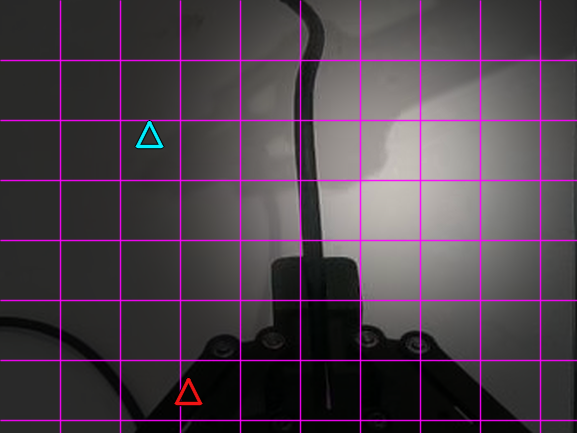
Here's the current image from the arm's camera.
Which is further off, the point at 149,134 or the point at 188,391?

the point at 149,134

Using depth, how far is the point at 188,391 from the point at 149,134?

226 millimetres

